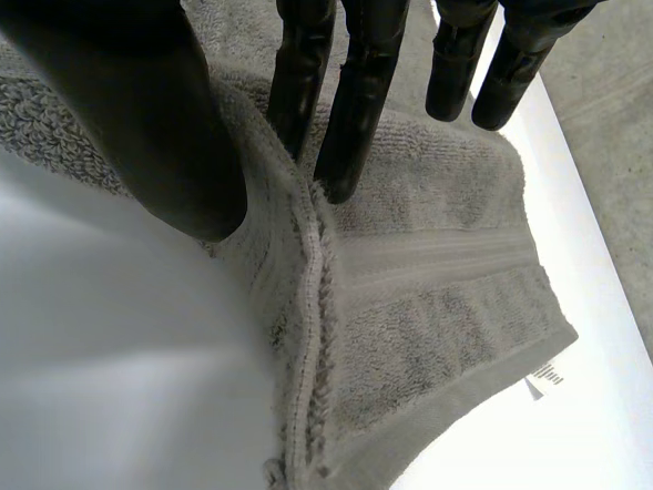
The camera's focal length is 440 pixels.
camera-nearest of the point at [33, 380] and the point at [571, 142]: the point at [33, 380]
real distance the point at [161, 397] to the point at [128, 420]: 1.2cm
the point at [161, 397] camera range: 14.0cm
Euclidean distance the point at [571, 142] to the point at [471, 424]: 53.2cm
viewer distance to the point at [536, 123]: 55.7cm
Distance (the point at [121, 282], the point at [33, 380]): 3.8cm
